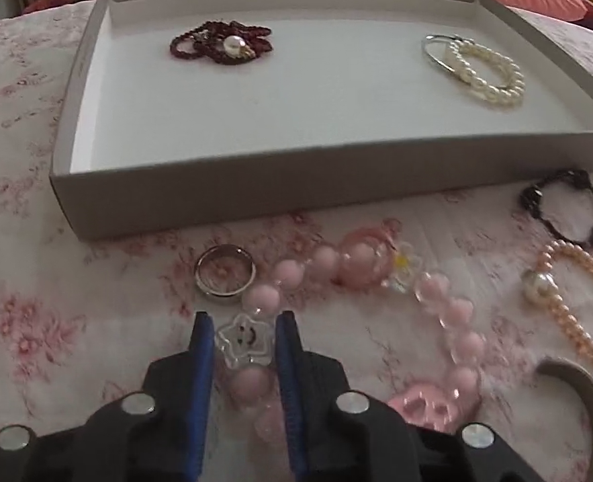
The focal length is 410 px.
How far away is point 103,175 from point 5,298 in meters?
0.06

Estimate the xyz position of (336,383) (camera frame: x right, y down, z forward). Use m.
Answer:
(0.009, 0.032, 0.089)

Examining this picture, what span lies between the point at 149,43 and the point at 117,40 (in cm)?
2.6

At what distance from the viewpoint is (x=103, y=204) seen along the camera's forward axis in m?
0.13

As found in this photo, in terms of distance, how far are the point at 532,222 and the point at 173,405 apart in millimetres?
175

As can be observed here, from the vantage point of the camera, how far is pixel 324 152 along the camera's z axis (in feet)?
0.45

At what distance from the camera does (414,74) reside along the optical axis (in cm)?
24.0

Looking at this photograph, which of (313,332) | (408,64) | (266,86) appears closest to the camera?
(313,332)

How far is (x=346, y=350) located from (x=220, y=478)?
0.185 feet

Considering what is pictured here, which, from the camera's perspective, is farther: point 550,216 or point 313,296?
point 550,216

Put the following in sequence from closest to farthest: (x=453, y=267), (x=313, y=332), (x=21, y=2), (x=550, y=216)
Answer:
1. (x=313, y=332)
2. (x=453, y=267)
3. (x=550, y=216)
4. (x=21, y=2)

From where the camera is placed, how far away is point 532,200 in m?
0.18

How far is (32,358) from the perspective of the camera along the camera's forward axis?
0.371 ft

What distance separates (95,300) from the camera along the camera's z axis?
13.0 centimetres

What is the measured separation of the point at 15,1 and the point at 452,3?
216.5cm

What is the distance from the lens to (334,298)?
5.58 inches

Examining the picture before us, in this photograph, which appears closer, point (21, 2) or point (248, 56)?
point (248, 56)

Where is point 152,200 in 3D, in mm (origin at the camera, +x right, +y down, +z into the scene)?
(-49, -14, 134)

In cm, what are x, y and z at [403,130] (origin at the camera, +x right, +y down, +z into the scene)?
(5.6, -5.6, 20.3)

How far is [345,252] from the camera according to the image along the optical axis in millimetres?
146

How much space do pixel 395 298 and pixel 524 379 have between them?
0.195 ft

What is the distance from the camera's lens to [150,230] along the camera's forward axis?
5.80 inches

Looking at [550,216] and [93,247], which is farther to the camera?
[550,216]
